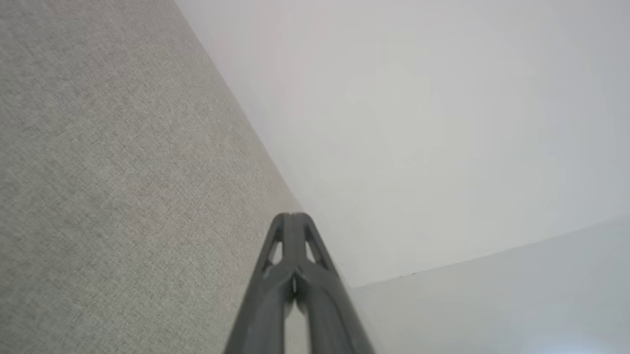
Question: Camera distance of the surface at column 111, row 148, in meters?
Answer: 0.180 meters

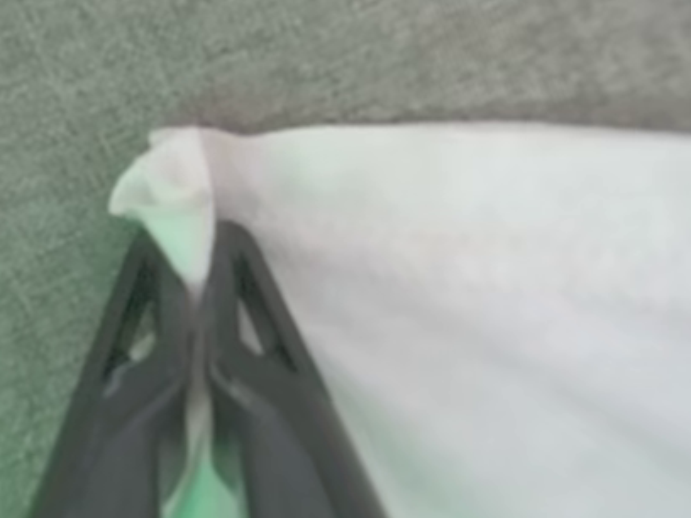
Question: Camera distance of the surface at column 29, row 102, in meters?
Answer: 0.091 meters

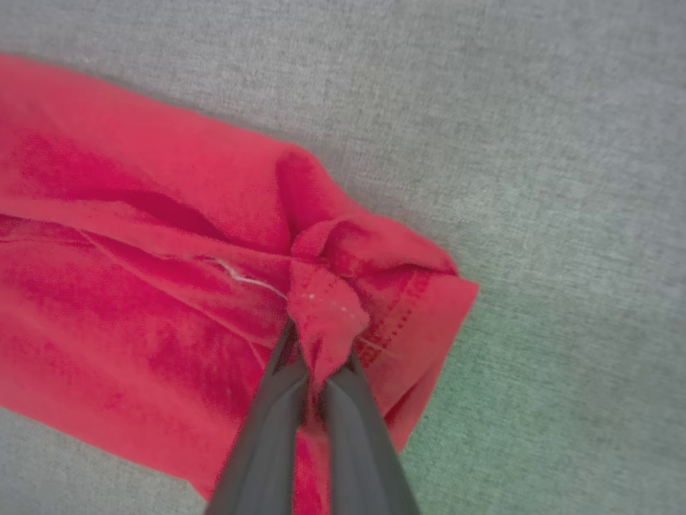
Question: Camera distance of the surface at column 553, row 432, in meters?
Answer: 0.114 meters

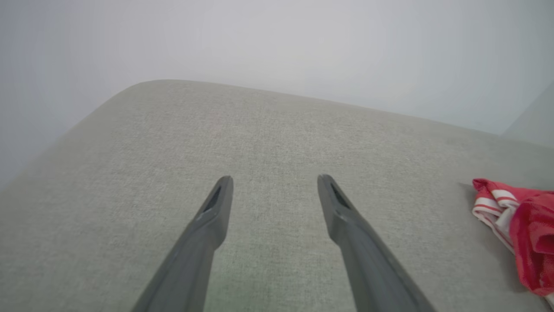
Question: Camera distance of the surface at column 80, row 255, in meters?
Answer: 0.153 meters

